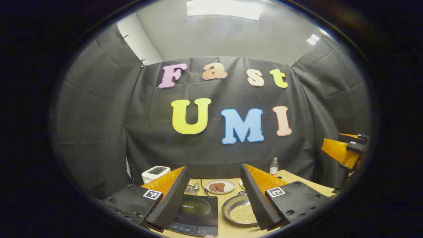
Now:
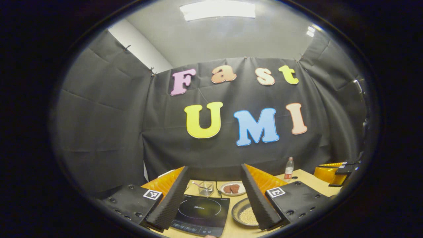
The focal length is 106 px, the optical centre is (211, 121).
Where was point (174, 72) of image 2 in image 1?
[165, 65]
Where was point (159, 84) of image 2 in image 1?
[148, 76]
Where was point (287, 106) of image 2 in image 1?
[273, 108]
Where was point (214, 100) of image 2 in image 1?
[202, 97]
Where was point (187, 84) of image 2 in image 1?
[176, 78]
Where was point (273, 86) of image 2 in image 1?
[262, 88]
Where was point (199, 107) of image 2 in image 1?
[187, 102]
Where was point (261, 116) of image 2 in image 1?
[248, 116]
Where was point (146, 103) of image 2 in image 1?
[132, 94]
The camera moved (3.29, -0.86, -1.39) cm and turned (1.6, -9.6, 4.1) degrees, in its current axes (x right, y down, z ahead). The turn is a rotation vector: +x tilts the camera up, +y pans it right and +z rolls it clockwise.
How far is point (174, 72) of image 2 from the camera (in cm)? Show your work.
Same point in image 1: (165, 65)
Lens distortion: too large to triangulate
Depth by eye: about 118.3 cm
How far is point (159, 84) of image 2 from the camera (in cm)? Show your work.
Same point in image 1: (148, 76)
Lens distortion: too large to triangulate
Depth by eye: about 115.9 cm
